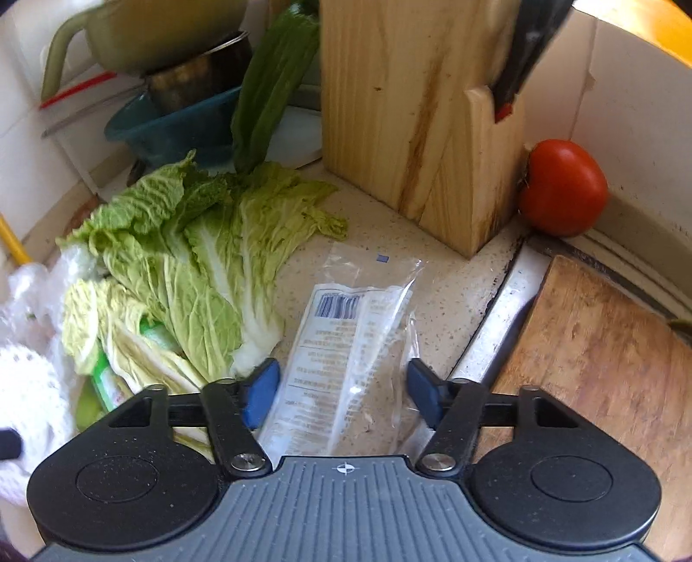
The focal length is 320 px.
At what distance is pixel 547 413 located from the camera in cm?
7.4

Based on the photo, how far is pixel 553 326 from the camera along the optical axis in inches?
5.65

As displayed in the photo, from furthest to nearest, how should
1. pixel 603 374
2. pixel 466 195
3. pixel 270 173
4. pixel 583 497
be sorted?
pixel 270 173 → pixel 466 195 → pixel 603 374 → pixel 583 497

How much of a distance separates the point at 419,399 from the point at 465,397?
0.028m

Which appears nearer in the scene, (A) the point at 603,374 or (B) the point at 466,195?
(A) the point at 603,374

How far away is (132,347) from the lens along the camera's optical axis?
13.3 centimetres

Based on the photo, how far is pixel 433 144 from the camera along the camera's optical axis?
16.5cm

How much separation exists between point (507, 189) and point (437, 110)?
0.257 ft

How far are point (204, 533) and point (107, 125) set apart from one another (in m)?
0.382

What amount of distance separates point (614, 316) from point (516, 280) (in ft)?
0.224

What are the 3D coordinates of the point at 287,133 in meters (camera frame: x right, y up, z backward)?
(-0.062, 0.167, -0.307)

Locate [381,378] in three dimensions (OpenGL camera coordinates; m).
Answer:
(0.018, -0.044, -0.160)

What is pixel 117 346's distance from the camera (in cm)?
13.6

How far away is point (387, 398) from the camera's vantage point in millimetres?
155

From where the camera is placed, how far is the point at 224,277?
215 mm

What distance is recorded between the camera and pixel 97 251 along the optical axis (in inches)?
6.39

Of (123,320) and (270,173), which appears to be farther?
(270,173)

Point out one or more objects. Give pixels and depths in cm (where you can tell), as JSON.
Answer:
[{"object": "wooden cutting board", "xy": [606, 368], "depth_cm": 12.5}, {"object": "wooden knife block", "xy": [411, 129], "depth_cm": 16.9}, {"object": "tomato", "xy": [562, 187], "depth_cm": 16.3}, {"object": "clear printed wrapper", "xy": [346, 328]}]
